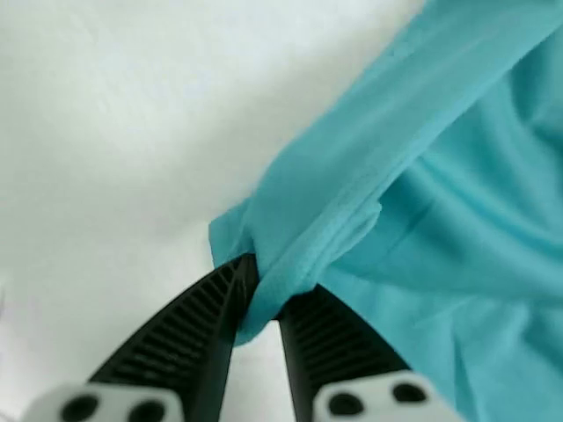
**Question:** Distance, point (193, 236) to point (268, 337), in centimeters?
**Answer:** 6.1 centimeters

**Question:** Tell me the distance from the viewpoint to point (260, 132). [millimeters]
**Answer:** 168 millimeters

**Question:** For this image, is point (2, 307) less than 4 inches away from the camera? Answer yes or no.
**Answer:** No

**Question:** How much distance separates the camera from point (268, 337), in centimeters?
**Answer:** 19.2 centimeters

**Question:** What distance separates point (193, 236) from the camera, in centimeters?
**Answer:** 18.2 centimeters

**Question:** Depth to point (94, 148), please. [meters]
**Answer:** 0.177 meters

